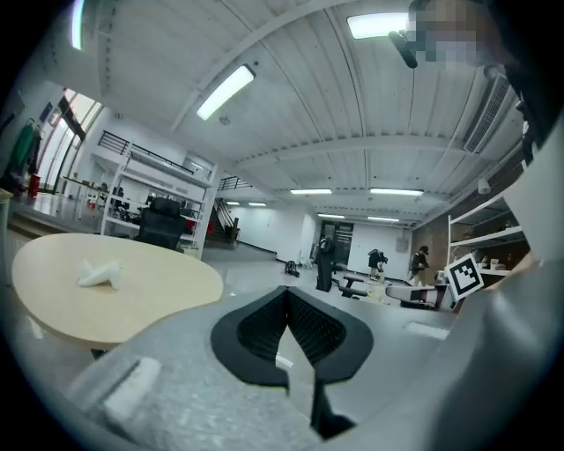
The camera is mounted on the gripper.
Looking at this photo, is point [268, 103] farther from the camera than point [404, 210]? No.
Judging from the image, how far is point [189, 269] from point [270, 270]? Approx. 11.3 feet.
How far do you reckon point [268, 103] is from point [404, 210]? Approx. 18.1 feet.
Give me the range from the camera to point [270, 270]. Approx. 12.7 feet.
